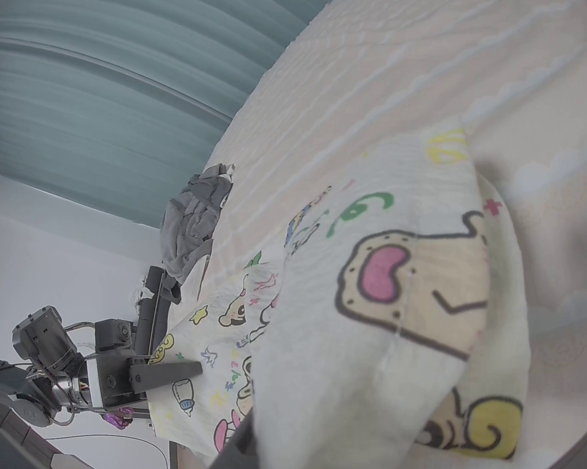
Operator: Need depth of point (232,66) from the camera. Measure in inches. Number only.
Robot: 44.4
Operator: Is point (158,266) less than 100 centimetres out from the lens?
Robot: no
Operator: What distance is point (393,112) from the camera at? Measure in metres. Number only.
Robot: 0.197
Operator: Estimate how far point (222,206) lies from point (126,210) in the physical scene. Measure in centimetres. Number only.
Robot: 213.7
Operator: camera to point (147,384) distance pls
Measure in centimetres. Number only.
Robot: 14.2
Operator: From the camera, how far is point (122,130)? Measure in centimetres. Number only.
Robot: 132.5
